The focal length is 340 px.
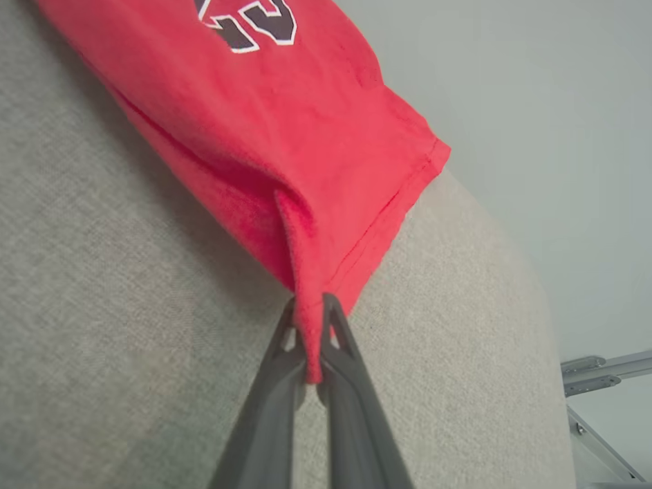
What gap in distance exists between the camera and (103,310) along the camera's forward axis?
0.102 m

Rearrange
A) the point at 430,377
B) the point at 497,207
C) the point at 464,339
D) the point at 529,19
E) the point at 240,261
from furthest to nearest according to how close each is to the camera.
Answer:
the point at 497,207, the point at 529,19, the point at 464,339, the point at 430,377, the point at 240,261

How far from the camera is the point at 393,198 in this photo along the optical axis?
0.229 metres

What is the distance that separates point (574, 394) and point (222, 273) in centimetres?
106.6

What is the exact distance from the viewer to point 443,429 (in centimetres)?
17.2

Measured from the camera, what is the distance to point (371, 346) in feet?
0.542

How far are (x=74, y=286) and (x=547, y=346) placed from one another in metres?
0.363

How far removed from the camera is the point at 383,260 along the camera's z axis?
0.202m

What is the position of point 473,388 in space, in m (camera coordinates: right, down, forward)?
(0.089, 0.087, 0.203)

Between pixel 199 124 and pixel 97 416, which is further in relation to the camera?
pixel 199 124

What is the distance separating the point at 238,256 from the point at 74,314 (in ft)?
0.205

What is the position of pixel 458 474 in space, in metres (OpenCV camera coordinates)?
(0.067, 0.116, 0.164)

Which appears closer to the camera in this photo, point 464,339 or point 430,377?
point 430,377

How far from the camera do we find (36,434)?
0.081 meters

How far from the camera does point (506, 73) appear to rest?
0.567m

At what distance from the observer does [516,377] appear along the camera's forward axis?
247 millimetres

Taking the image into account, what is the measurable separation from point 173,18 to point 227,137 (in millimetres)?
83

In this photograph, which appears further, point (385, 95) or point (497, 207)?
point (497, 207)

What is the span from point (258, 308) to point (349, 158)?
114 millimetres

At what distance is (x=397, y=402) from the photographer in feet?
0.525

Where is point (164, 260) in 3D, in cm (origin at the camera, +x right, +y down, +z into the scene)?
(-5.9, 0.6, 12.1)

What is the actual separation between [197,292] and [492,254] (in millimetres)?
283

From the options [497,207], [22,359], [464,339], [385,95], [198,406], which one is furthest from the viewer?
[497,207]
